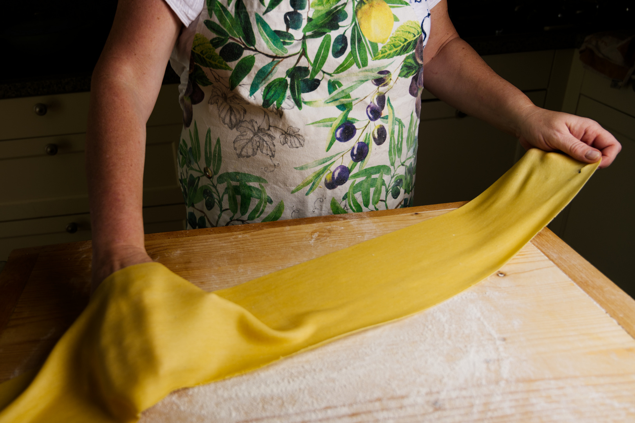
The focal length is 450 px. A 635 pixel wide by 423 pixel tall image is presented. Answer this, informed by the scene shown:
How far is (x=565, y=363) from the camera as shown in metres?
0.40

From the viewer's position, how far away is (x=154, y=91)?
2.02ft

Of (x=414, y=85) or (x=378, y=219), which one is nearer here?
(x=378, y=219)

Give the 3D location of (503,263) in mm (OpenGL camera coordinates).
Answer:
(222, -62, -534)

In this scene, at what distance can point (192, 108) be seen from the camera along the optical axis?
2.37 ft

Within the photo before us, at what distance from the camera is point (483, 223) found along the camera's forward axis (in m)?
0.61

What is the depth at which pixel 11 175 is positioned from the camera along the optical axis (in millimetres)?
1468

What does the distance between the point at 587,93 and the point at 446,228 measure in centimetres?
126

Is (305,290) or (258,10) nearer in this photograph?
(305,290)

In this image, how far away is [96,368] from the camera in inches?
15.2

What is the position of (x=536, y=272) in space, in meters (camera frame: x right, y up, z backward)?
(0.26, -0.07, -0.52)

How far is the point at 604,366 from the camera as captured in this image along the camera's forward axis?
15.7 inches

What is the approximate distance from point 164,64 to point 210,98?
0.08m

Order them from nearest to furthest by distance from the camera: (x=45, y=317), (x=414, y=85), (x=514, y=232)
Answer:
(x=45, y=317) < (x=514, y=232) < (x=414, y=85)

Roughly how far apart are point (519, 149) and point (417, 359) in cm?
152

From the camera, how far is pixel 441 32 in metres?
0.86

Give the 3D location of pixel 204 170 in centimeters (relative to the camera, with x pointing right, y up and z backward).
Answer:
(-19, 7, -74)

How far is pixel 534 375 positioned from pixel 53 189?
158 cm

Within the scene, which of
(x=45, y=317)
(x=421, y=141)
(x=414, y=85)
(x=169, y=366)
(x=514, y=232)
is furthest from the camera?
(x=421, y=141)

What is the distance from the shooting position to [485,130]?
166 cm

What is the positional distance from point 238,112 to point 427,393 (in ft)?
1.56

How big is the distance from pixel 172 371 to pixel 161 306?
0.20 ft

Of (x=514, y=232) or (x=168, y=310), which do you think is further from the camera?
(x=514, y=232)
